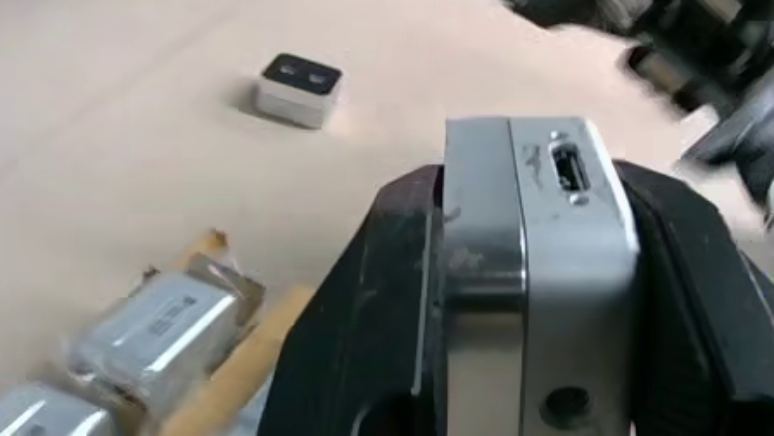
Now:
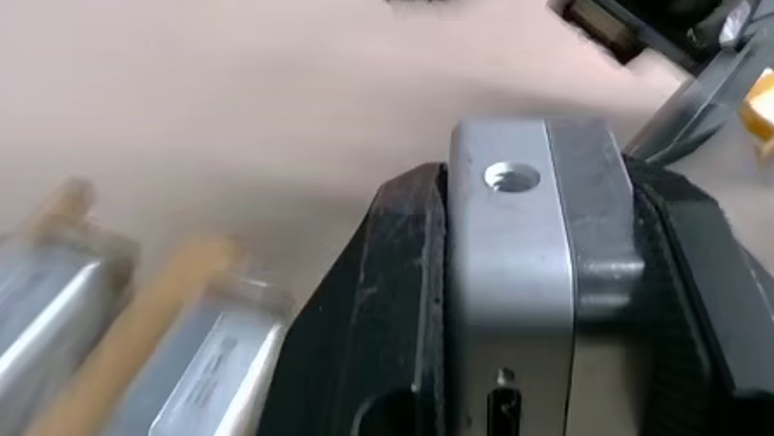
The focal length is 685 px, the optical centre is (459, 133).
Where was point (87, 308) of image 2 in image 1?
[222, 332]
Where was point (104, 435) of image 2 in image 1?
[236, 428]
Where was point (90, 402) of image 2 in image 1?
[219, 406]
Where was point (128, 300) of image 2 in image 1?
[248, 333]
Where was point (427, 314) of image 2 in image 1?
on the gripper
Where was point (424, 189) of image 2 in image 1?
on the gripper
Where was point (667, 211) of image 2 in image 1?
on the gripper
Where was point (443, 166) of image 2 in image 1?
on the gripper
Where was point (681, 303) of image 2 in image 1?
on the gripper
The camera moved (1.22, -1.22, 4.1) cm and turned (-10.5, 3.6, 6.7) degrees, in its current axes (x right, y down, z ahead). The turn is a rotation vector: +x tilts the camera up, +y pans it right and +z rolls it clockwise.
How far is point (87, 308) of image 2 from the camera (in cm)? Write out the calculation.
Match in image 1: (222, 332)
Lens distortion: small
Corrected for the turn = (222, 332) rotated by (10.5, -3.6, -6.7) degrees = (201, 232)
Disparity in x = 201 - 87 = 114 px
Pixels from centre = 201 - 459 = -258 px
Depth = (focal length * move right - pixels from centre * move ahead) / disparity = (685 * 1.22 - (-258) * 4.1) / 114 = (835.7 - (-1057.8)) / 114 = 1893.5 / 114 = 16.6 cm
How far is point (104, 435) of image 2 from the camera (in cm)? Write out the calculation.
Match in image 1: (236, 428)
Lens distortion: small
Corrected for the turn = (236, 428) rotated by (10.5, -3.6, -6.7) degrees = (231, 318)
Disparity in x = 231 - 104 = 127 px
Pixels from centre = 231 - 459 = -228 px
Depth = (focal length * move right - pixels from centre * move ahead) / disparity = (685 * 1.22 - (-228) * 4.1) / 127 = (835.7 - (-934.8)) / 127 = 1770.5 / 127 = 13.9 cm
